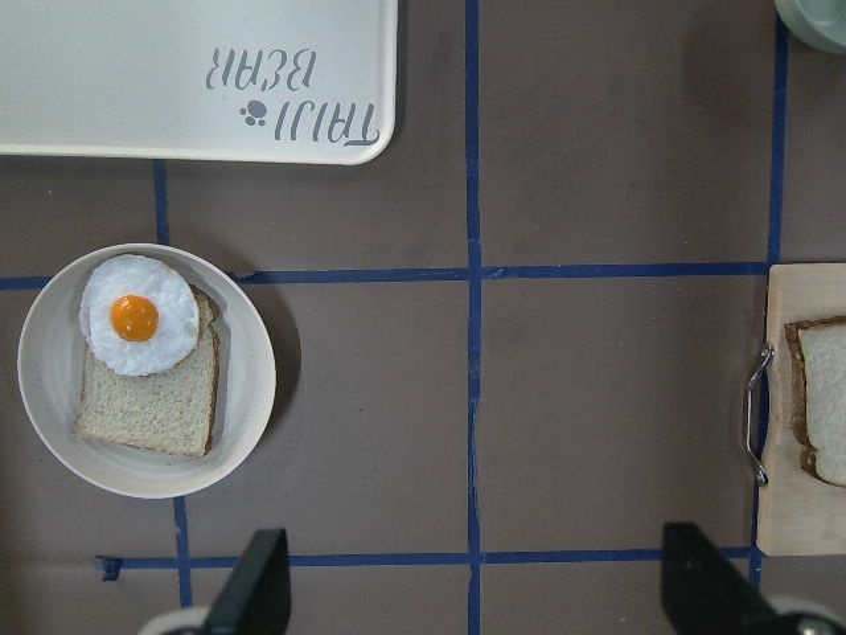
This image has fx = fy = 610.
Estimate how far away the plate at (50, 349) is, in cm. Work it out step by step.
Actual span ≈ 19.6 cm
Opposite edges: (19, 371), (275, 371)
Span in the image = 275 - 19 = 256 px
Distance from the camera = focal length × actual span / span in the image = 610 × 19.6 / 256 = 46.7 cm
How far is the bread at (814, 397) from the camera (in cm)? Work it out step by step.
Actual span ≈ 12.3 cm
Opposite edges: (814, 320), (814, 476)
Span in the image = 476 - 320 = 156 px
Distance from the camera = focal length × actual span / span in the image = 610 × 12.3 / 156 = 48.1 cm
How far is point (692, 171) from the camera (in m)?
0.48
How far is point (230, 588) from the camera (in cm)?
11.8
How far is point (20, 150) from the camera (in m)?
0.47
